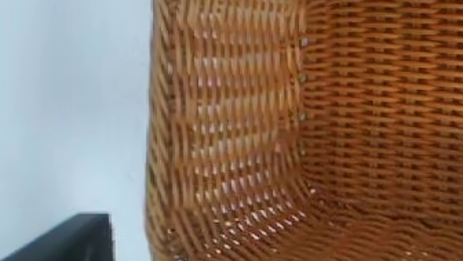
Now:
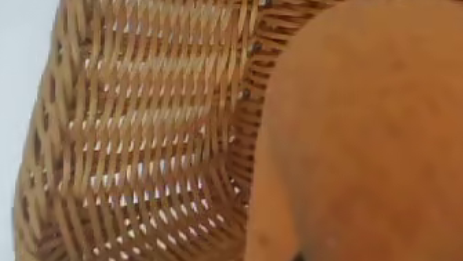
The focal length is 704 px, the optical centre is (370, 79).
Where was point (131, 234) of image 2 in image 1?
[231, 231]
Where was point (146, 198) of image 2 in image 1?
[241, 205]
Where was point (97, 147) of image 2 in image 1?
[196, 171]
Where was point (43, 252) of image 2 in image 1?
[167, 249]
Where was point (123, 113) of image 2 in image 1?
[210, 144]
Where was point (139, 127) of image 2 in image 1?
[226, 153]
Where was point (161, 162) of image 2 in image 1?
[249, 177]
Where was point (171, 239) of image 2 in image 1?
[262, 232]
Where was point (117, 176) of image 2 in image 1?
[216, 190]
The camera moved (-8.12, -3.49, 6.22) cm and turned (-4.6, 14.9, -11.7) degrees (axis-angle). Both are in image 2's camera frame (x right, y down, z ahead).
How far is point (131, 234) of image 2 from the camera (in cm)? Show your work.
In image 1: (231, 231)
Lens distortion: small
With the camera's turn undone = (231, 231) rotated by (4.6, -14.9, 11.7) degrees = (4, 131)
Parallax in x = 4 - 131 = -127 px
Pixels from centre = 4 - 370 = -366 px
Depth = (focal length * move right - pixels from centre * move ahead) / parallax = (704 * (-8.12) - (-366) * 6.22) / (-127) = (-5716.48 - (-2276.52)) / (-127) = -3439.96 / (-127) = 27.1 cm
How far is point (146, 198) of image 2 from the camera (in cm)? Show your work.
In image 1: (241, 205)
Lens distortion: small
With the camera's turn undone = (241, 205) rotated by (4.6, -14.9, 11.7) degrees = (21, 106)
Parallax in x = 21 - 146 = -125 px
Pixels from centre = 21 - 370 = -349 px
Depth = (focal length * move right - pixels from centre * move ahead) / parallax = (704 * (-8.12) - (-349) * 6.22) / (-125) = (-5716.48 - (-2170.78)) / (-125) = -3545.7 / (-125) = 28.4 cm
